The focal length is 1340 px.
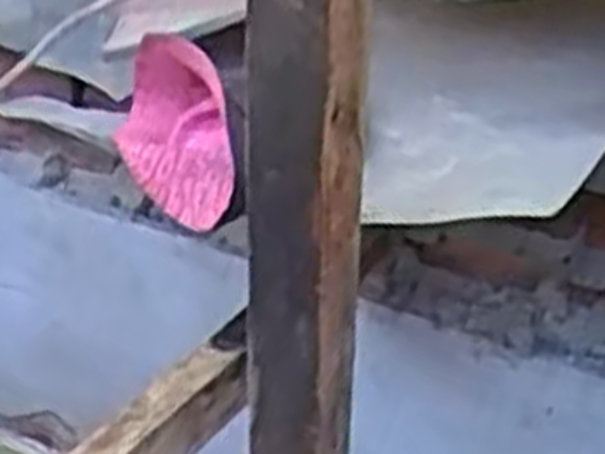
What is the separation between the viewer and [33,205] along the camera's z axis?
155.9cm

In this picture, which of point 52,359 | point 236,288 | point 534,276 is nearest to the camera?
point 534,276

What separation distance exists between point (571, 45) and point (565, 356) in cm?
33.7

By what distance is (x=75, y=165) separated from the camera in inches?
58.96

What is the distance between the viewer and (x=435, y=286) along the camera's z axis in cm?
133.1

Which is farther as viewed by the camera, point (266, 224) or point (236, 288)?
point (236, 288)

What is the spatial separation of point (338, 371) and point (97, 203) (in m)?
0.583

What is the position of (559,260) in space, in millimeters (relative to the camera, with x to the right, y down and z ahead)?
(237, 33, 1289)

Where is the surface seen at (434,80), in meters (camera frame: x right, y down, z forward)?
(0.103, -0.116, 1.097)

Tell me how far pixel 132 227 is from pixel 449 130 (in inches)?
19.38

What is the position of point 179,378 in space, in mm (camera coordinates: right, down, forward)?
(-102, 125, 1103)

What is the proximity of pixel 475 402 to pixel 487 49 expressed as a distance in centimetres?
40.4

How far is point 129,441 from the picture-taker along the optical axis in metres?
1.039

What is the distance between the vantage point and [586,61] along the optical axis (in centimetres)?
106.5

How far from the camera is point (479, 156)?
108.2 centimetres

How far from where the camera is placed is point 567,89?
1.067 m

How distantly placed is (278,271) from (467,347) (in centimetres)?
42.6

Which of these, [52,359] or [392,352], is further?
[52,359]

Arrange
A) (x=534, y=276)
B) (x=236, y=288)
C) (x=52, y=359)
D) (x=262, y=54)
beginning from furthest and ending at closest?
1. (x=52, y=359)
2. (x=236, y=288)
3. (x=534, y=276)
4. (x=262, y=54)

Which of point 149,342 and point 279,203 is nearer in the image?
point 279,203

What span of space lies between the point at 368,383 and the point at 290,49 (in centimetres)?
60.7

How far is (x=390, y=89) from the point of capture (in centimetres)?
111.0

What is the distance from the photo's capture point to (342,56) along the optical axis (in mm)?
845
